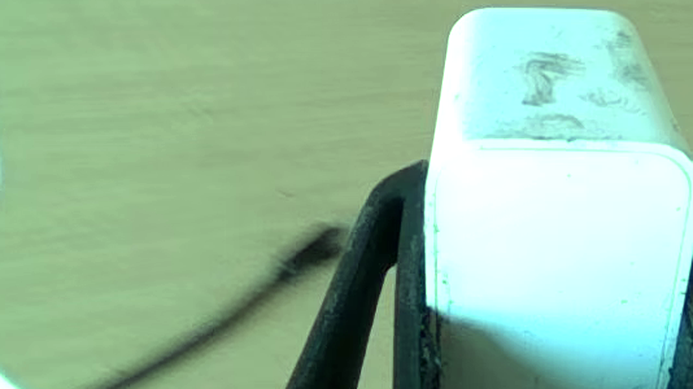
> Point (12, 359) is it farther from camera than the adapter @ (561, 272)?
yep
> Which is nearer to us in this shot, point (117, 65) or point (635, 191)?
point (635, 191)
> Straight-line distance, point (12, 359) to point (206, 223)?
approx. 8.9 centimetres
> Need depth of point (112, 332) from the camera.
approx. 33.6 centimetres
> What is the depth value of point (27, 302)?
approx. 33.4 centimetres
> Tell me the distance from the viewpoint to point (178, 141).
approx. 37.3 centimetres
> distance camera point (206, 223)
approx. 36.2 centimetres
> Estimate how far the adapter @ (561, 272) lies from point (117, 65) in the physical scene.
approx. 31.6 centimetres
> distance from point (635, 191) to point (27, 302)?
approx. 28.9 centimetres
